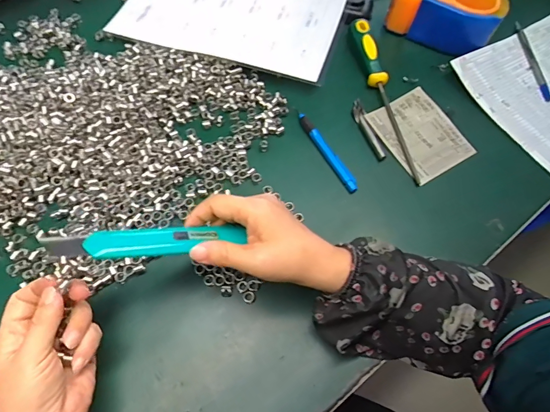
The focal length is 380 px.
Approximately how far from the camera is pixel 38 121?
42.5cm

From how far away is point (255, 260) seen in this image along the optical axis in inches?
11.01

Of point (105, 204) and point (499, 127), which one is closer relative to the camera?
point (105, 204)

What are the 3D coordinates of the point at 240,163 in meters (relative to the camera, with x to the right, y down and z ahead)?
(-0.040, -0.048, 0.430)

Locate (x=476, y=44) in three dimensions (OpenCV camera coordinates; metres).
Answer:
(0.276, -0.221, 0.518)

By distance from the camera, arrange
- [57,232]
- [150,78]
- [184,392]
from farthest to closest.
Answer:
[150,78] > [57,232] > [184,392]

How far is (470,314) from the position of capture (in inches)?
12.01

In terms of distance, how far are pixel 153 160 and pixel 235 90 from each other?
138 mm

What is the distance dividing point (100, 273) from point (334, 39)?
402 millimetres

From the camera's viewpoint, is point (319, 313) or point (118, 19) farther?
point (118, 19)

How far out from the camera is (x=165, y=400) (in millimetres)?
329

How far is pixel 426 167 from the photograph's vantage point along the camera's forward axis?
43.9cm

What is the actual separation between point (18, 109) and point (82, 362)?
318mm

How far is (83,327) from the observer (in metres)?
0.298

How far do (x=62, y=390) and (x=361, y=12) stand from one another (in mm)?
564

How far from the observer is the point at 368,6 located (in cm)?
55.7

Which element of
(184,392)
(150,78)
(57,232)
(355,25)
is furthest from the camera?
(355,25)

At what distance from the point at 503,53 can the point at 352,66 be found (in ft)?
0.728

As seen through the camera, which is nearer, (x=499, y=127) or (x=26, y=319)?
(x=26, y=319)

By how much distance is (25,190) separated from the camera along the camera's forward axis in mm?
400

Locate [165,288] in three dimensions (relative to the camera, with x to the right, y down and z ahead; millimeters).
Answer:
(-106, 80, 365)

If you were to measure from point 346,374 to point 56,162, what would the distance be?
0.365 metres

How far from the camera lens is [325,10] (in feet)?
1.730
